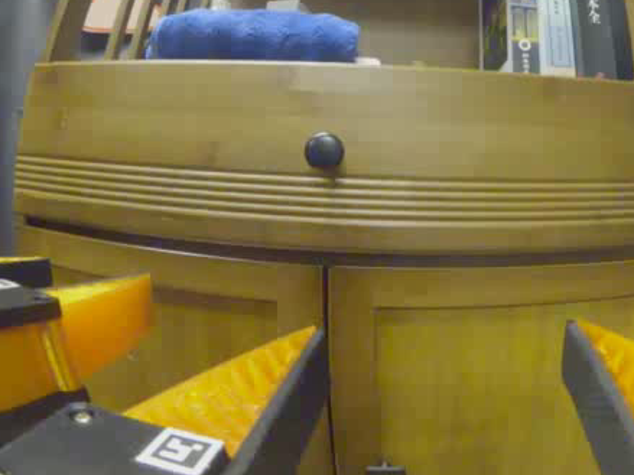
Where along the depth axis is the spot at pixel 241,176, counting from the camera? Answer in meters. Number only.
0.31
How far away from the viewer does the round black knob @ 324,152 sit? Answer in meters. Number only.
0.29
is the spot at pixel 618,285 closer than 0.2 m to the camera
No
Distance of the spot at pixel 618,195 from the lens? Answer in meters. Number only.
0.27
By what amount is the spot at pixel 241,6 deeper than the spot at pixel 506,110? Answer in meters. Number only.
0.39
